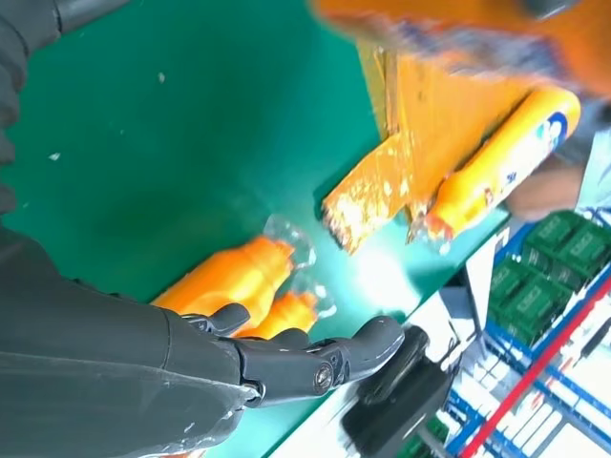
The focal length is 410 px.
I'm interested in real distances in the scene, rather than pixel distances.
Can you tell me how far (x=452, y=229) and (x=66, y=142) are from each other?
0.49 metres

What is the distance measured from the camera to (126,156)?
0.983ft

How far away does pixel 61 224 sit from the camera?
294mm

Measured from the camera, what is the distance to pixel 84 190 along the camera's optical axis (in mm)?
292

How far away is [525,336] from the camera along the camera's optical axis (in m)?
2.67

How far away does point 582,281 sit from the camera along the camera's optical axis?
2893 mm

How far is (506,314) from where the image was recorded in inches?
108.96

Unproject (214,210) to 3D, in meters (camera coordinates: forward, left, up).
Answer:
(0.377, 0.084, 0.017)

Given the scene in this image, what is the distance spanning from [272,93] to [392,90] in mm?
156

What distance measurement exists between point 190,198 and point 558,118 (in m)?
0.55

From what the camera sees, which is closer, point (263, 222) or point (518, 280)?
point (263, 222)

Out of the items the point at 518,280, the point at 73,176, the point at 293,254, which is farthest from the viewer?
the point at 518,280

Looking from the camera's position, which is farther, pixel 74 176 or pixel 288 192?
pixel 288 192

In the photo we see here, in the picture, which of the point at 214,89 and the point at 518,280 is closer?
the point at 214,89

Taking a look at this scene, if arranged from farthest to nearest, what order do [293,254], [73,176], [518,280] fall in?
1. [518,280]
2. [293,254]
3. [73,176]

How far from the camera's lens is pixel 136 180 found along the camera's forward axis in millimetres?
314

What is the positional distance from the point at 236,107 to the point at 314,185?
0.14m

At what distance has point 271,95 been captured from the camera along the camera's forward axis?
1.166ft

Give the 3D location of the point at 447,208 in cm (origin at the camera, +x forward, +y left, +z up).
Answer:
(58.8, -20.1, 2.9)

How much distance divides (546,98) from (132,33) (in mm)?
587

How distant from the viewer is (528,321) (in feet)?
8.85

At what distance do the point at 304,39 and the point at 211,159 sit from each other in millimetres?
128

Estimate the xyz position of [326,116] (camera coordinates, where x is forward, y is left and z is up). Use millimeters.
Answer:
(408, -21, 111)
